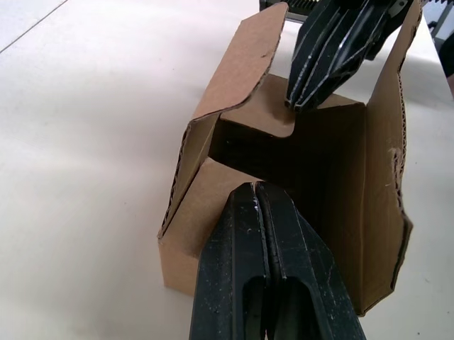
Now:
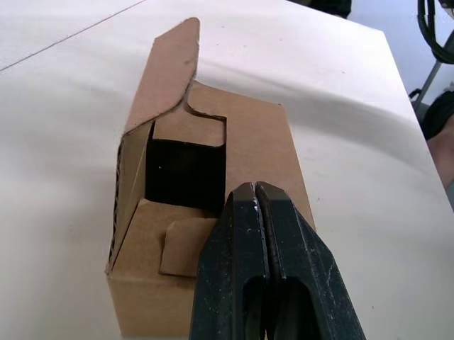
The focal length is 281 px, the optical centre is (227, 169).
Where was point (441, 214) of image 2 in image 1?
out of view
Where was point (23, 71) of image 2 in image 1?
[34, 39]
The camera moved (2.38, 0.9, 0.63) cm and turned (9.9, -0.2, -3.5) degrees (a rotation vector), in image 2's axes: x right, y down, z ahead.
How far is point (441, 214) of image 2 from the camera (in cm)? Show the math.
Match in image 1: out of view, so can't triangulate
Estimated depth: about 22.8 cm
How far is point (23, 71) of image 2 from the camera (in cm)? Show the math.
Match in image 1: (34, 39)
Lens distortion: small
Corrected for the turn = (34, 39) rotated by (-9.9, 0.2, 3.5) degrees = (54, 84)
Disparity in x = 54 - 23 = 31 px
Pixels from centre = 54 - 227 = -173 px
Depth = (focal length * move right - pixels from centre * move ahead) / disparity = (281 * 2.38 - (-173) * 0.63) / 31 = (668.78 - (-108.99)) / 31 = 777.77 / 31 = 25.1 cm
